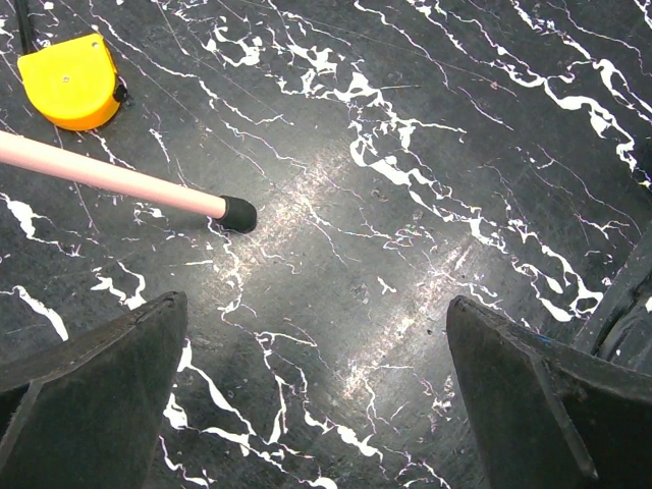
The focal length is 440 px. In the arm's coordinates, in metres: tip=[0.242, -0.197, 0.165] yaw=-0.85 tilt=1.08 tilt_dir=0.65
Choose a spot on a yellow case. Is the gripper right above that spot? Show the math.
Yellow case: at (67, 71)
Going straight down, the gripper lands at: (290, 318)
Error right in the image ≈ -0.149 m
Error up in the image ≈ 0.158 m
Image right, in the arm's axes = (cos(yaw), sin(yaw)) = (cos(-0.85), sin(-0.85)) = (0.660, -0.751)
Image up, in the arm's axes = (-sin(yaw), cos(yaw)) = (0.751, 0.660)
Move = error right × image right + error up × image up = -0.149 × (0.660, -0.751) + 0.158 × (0.751, 0.660) = (0.020, 0.216) m
Goal = tip + move = (0.242, -0.197) + (0.020, 0.216) = (0.262, 0.019) m
Length of the move = √(0.020² + 0.216²) = 0.217 m
Lined up (within 0.02 m)? 0.217 ≥ 0.02, so no
